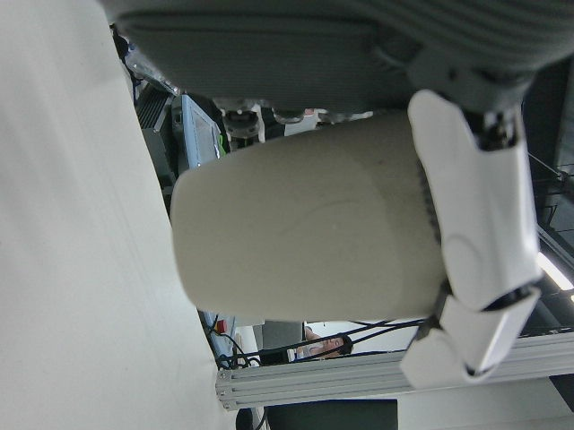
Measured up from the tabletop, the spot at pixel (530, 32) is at 226 mm.
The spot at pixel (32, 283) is 0 mm above the tabletop.
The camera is 193 mm above the tabletop.
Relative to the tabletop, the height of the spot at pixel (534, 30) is 227 mm.
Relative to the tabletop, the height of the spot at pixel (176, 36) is 171 mm.
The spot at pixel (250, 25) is 185 mm above the tabletop.
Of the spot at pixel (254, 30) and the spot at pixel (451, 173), the spot at pixel (451, 173) is higher.
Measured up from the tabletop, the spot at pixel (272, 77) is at 188 mm.
